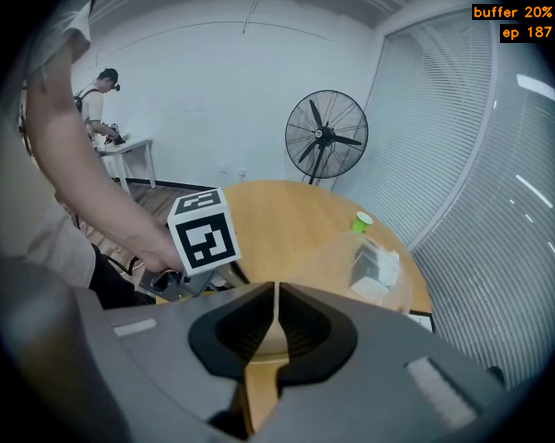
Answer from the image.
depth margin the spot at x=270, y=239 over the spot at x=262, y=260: 62 mm.
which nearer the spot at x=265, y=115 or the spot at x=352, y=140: The spot at x=352, y=140.
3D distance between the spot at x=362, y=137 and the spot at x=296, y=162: 630 mm.
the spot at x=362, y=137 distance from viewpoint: 799 mm.
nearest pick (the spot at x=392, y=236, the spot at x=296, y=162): The spot at x=392, y=236.
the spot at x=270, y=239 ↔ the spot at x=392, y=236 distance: 647 mm.
